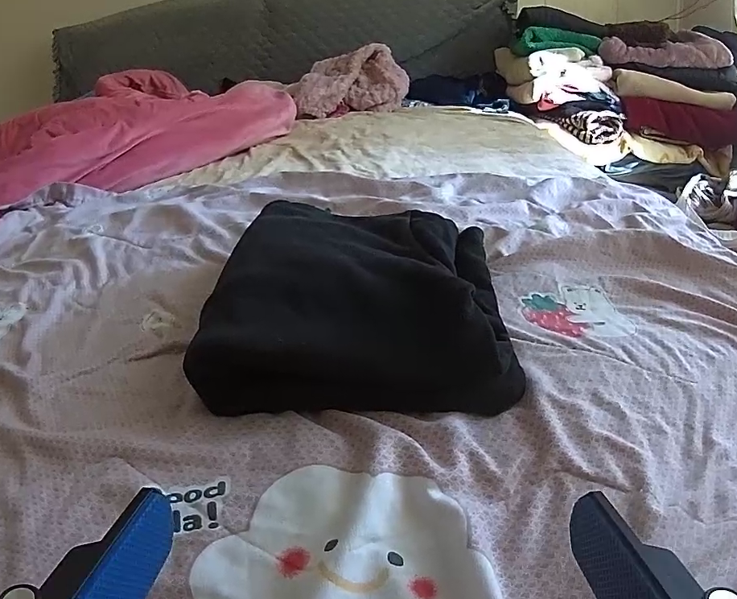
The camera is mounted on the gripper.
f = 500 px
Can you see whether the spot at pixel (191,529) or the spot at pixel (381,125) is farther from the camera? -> The spot at pixel (381,125)
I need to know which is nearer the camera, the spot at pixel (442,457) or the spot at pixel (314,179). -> The spot at pixel (442,457)
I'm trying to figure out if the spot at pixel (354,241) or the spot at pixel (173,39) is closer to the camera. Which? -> The spot at pixel (354,241)
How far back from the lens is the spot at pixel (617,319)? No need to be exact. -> 37 centimetres
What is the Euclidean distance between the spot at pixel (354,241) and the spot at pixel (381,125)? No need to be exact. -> 111 centimetres
